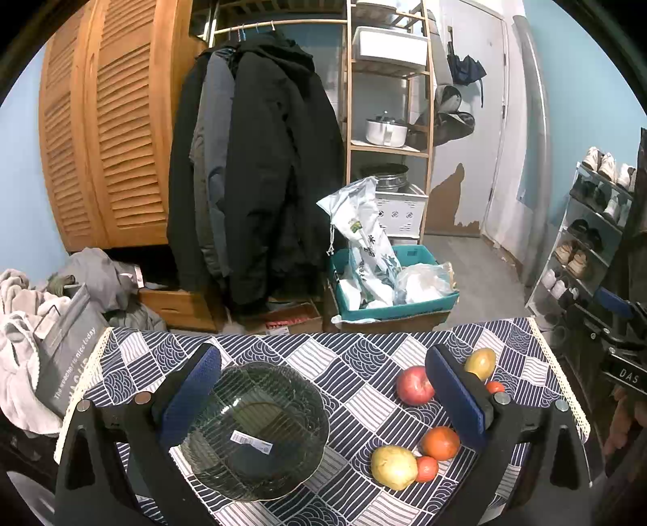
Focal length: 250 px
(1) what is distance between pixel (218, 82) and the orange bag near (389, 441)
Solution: No orange bag in view.
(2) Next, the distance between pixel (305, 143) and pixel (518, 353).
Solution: 75.1cm.
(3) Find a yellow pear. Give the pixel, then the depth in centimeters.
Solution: (393, 467), 24.4cm
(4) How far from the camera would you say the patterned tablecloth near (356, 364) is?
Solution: 44.7cm.
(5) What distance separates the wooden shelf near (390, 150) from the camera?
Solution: 73.0cm.
